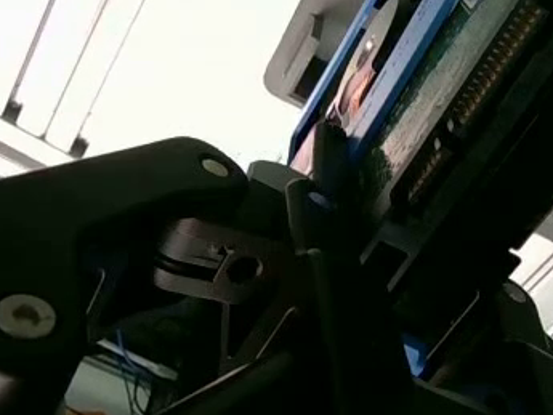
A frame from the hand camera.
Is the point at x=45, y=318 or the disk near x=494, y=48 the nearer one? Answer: point at x=45, y=318
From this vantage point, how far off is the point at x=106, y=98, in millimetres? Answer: 357
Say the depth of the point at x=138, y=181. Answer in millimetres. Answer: 103
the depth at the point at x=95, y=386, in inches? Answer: 54.6
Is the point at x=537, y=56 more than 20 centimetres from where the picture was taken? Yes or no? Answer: no
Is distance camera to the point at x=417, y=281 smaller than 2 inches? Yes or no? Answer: no
